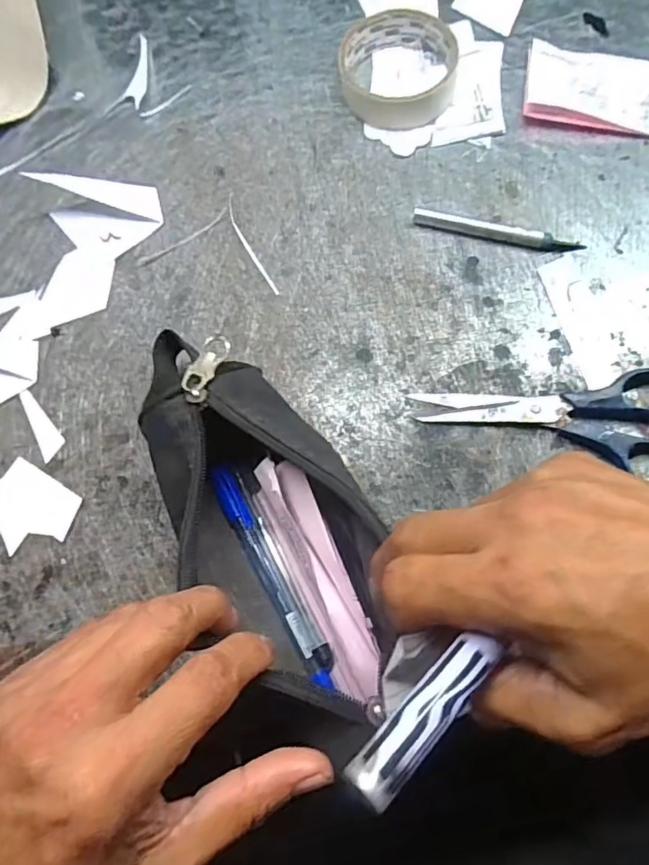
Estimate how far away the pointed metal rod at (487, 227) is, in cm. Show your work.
Endpoints: (413, 213), (582, 249)
Real size ≈ 11.5 cm
Size in pixels = √((582 − 413)² + (249 − 213)²) = 173 px
Focal length ≈ 530 px
Depth = focal length × real size ÷ size in pixels = 530 × 11.5 ÷ 173 = 35.2 cm
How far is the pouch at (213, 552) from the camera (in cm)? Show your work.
Endpoints: (151, 380), (369, 607)
Real size ≈ 16.1 cm
Size in pixels = √((369 − 151)² + (607 − 380)²) = 315 px
Depth = focal length × real size ÷ size in pixels = 530 × 16.1 ÷ 315 = 27.1 cm
